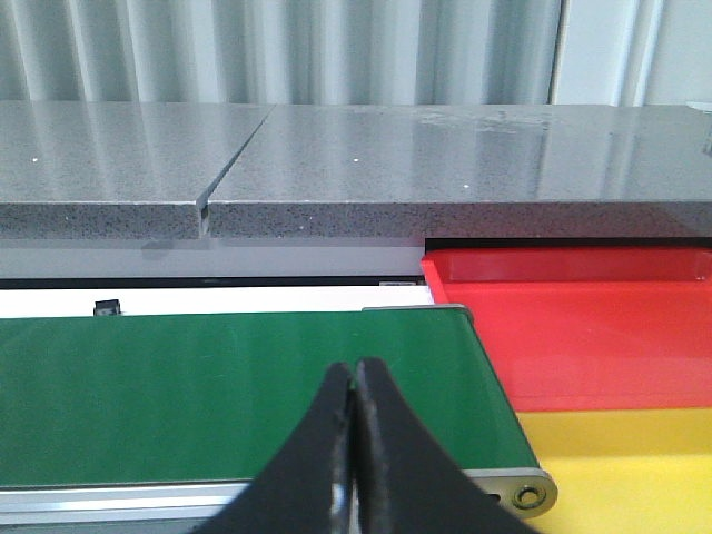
| offset from gripper axis to the yellow tray at (x=631, y=470) (centimetres) | right: 17, down: 17 |
| distance, fingertips to the red tray at (x=586, y=328) (centimetres) | 43 |
| gripper advance to level with the yellow tray at (x=631, y=470) (centimetres) | 18 |
